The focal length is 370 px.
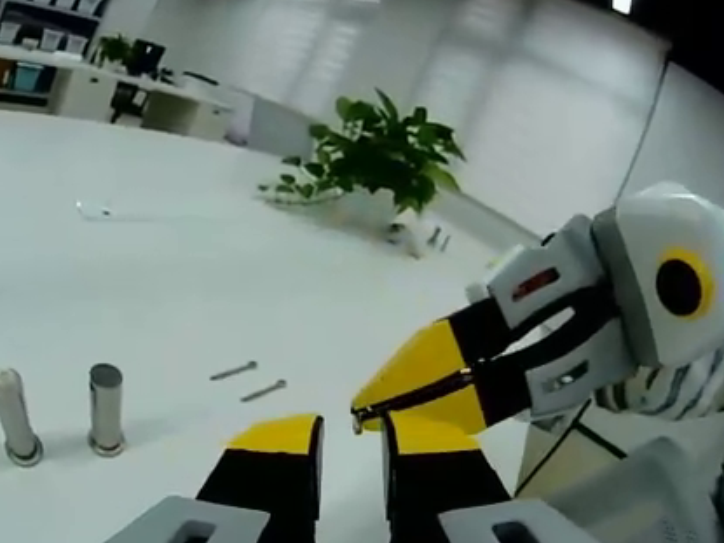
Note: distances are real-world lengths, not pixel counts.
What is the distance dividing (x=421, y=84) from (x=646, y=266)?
289.2 cm

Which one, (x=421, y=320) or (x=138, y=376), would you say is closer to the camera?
(x=138, y=376)

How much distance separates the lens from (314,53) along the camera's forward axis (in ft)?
10.08

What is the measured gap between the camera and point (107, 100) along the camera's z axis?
206.6 cm

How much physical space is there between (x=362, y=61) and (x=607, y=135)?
6.816 ft

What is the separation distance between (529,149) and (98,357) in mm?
2589

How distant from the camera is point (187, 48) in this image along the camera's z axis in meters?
4.11

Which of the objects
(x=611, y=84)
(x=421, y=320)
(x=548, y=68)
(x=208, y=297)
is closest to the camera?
(x=208, y=297)

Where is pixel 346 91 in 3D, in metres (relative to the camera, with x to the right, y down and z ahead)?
(-0.124, -1.544, 2.920)

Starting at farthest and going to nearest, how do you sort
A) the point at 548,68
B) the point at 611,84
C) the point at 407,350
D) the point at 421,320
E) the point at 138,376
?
the point at 548,68 > the point at 611,84 > the point at 421,320 > the point at 138,376 > the point at 407,350

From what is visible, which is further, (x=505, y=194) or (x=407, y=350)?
(x=505, y=194)

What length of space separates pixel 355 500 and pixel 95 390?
19.3 centimetres

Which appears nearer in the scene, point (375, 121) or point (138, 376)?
point (138, 376)

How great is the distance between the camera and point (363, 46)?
2816mm

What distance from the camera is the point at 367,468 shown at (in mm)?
273

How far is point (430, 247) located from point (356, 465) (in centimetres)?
98.9

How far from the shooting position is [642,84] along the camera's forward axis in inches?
69.26

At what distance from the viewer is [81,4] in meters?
2.73

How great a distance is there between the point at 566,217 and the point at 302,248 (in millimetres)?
2123

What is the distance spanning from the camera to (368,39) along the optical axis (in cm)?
278.7

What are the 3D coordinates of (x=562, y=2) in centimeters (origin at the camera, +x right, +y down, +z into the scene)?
(156.6, -200.8, 194.7)

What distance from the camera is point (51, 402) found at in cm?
17.1

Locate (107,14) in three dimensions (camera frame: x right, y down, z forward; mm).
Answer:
(-3364, -3385, 3130)
